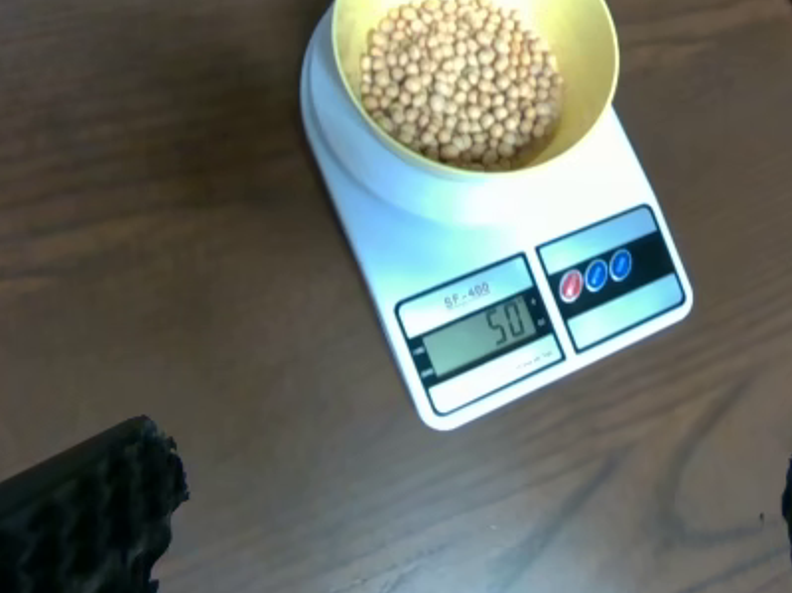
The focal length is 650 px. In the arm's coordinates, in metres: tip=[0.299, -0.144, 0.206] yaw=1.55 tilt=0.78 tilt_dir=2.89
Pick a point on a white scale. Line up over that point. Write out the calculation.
White scale: pixel (527, 276)
Going straight down, the gripper lands at: (378, 445)
Error right in the image ~ 0.063 m
Error up in the image ~ 0.077 m
Image right, in the arm's axes = (cos(yaw), sin(yaw)) = (cos(1.55), sin(1.55)) = (0.021, 1.000)
Image up, in the arm's axes = (-sin(yaw), cos(yaw)) = (-1.000, 0.021)
Move = error right * image right + error up * image up = 0.063 * (0.021, 1.000) + 0.077 * (-1.000, 0.021) = (-0.076, 0.065) m
Target = tip + move = (0.299, -0.144) + (-0.076, 0.065) = (0.223, -0.079) m
Length of the move = sqrt((-0.076)**2 + 0.065**2) = 0.100 m
Already lined up (within 0.02 m)? 0.100 >= 0.02, so no
